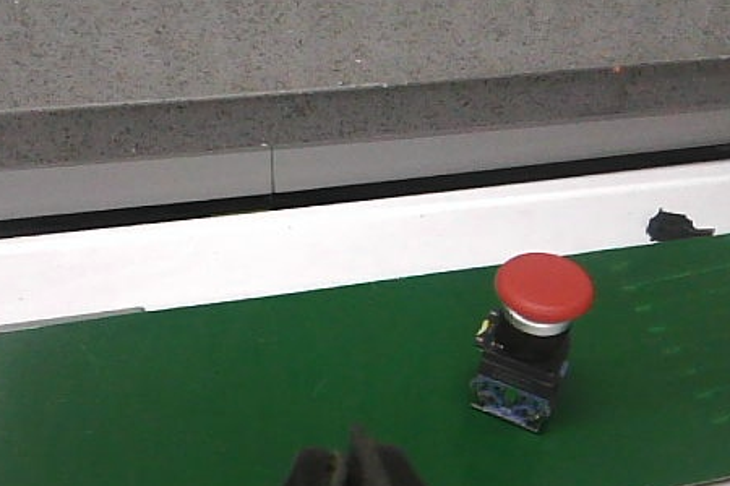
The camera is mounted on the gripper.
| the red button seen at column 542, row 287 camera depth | 31.9 centimetres |
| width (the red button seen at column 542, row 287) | 3.8 centimetres |
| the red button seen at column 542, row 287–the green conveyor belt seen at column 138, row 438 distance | 18.3 centimetres |
